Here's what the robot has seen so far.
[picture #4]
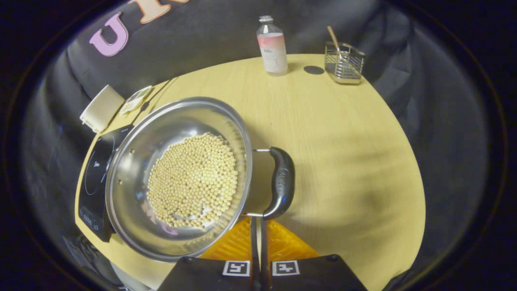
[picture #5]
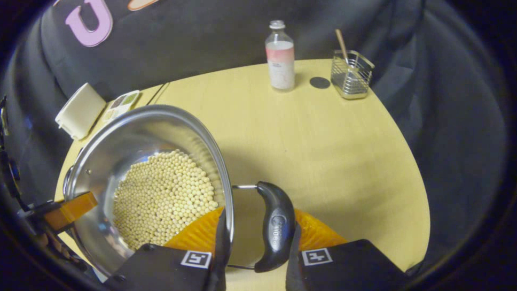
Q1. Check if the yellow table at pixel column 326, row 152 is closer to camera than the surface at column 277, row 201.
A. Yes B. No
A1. B

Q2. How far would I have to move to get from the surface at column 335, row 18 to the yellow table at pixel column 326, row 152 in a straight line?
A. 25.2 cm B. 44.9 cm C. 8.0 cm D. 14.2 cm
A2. B

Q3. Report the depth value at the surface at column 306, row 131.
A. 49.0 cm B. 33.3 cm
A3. B

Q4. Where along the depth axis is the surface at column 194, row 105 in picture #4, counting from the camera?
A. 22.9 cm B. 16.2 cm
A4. A

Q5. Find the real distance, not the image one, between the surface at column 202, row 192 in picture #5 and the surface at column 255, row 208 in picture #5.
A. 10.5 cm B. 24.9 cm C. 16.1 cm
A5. A

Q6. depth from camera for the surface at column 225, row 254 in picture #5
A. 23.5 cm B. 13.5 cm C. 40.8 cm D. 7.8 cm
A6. D

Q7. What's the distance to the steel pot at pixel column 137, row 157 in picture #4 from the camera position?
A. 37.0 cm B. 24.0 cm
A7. B

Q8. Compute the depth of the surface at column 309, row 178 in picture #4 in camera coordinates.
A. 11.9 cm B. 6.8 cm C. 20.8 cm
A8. C

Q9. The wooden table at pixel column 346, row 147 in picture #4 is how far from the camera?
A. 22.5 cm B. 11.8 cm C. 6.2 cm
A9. A

